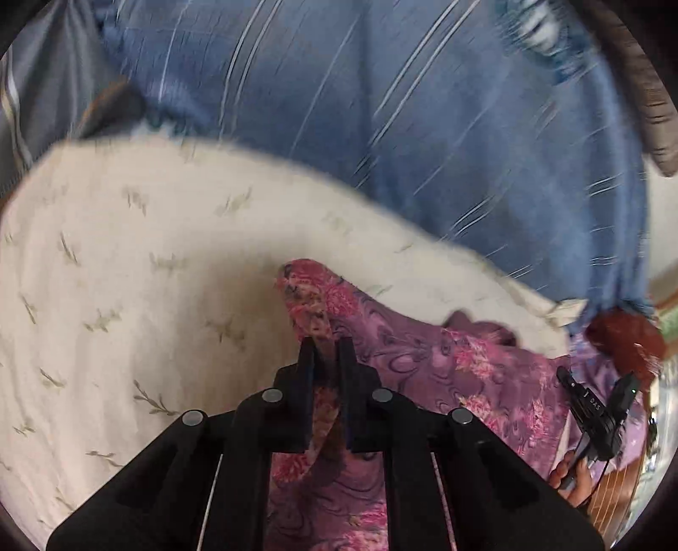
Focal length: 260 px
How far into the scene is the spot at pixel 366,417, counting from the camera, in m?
0.072m.
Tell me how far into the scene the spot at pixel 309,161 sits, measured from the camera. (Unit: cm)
The camera is 23.2cm from the spot at pixel 309,161.
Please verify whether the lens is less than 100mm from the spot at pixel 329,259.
no
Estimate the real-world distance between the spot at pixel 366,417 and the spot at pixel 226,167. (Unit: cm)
Estimated: 16.7cm.
